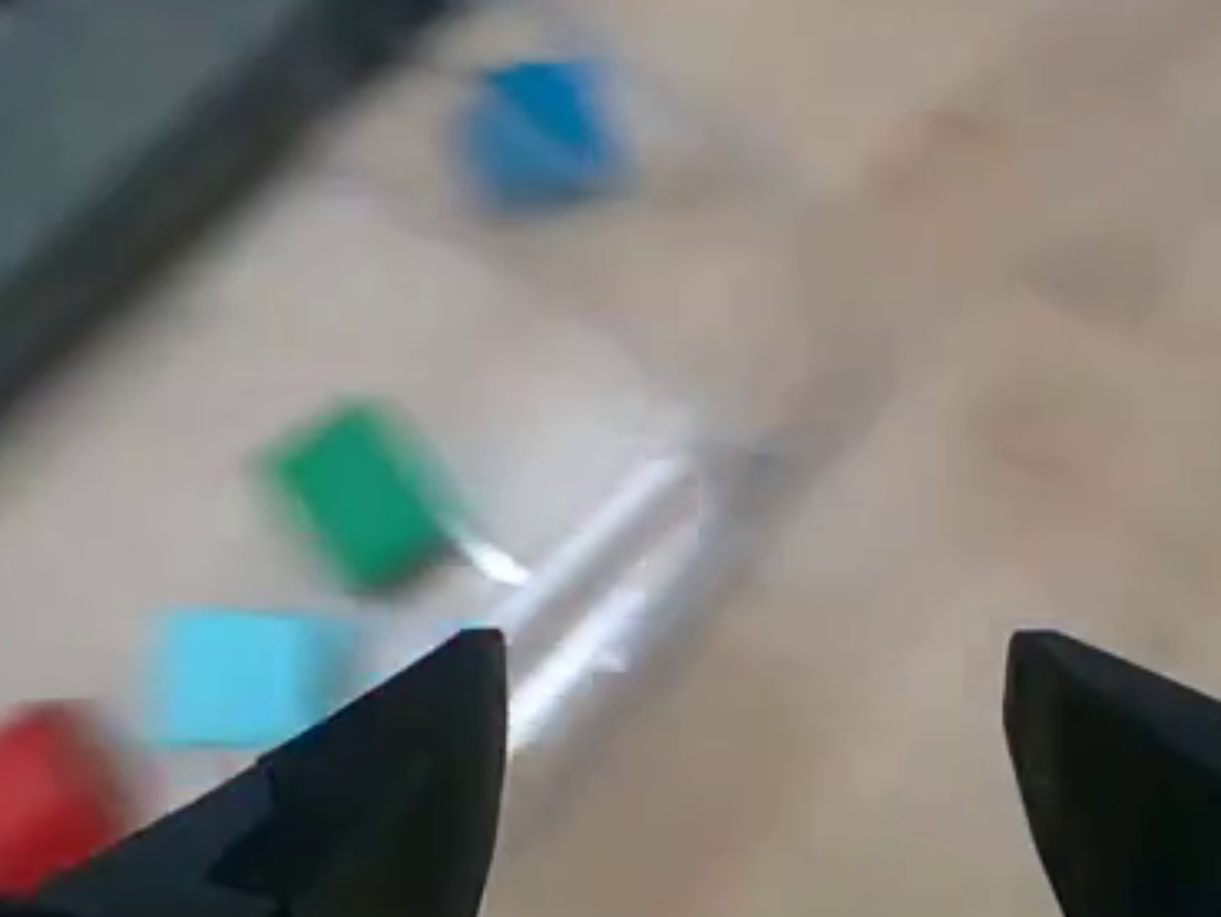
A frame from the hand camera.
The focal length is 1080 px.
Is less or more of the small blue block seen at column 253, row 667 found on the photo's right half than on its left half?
Less
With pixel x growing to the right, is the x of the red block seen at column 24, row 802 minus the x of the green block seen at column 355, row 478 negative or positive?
Negative
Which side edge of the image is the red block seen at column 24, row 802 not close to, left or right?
Right
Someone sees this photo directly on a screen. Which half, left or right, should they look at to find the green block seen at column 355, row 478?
Left
